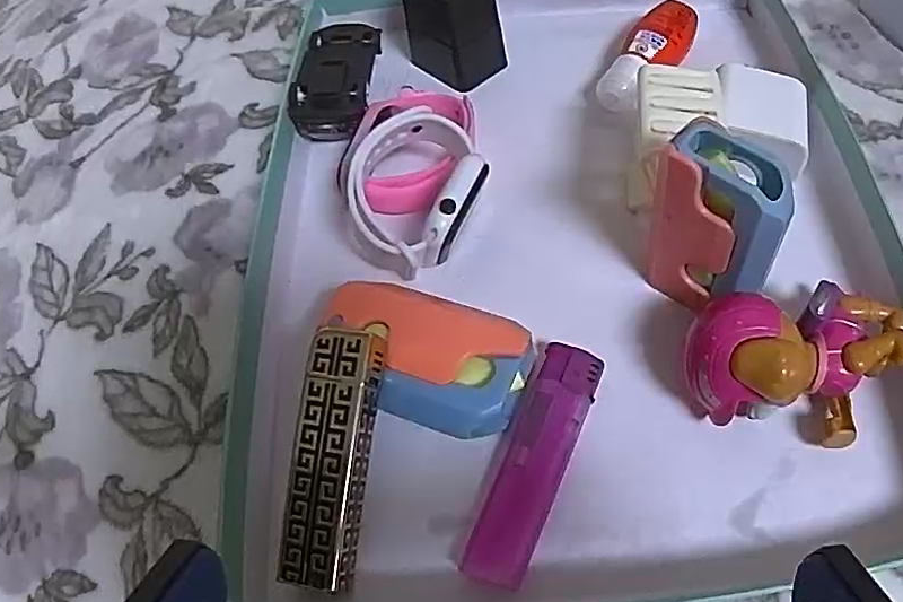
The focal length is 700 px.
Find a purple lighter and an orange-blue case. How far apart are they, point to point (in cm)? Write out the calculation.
Purple lighter: at (532, 470), depth ≈ 20.7 cm
Orange-blue case: at (453, 368), depth ≈ 21.5 cm
Gap in the image plane ≈ 3.9 cm
Depth gap = 21.5 - 20.7 = 0.8 cm
Total distance = √(gap in the image plane² + depth gap²) = √(3.9² + 0.8²) = 4.0 cm
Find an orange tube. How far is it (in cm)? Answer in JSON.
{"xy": [656, 41], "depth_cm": 28.3}
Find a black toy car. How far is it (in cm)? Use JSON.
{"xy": [334, 80], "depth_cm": 27.8}
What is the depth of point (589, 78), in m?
0.301
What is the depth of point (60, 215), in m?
0.303
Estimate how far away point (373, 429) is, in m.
0.229
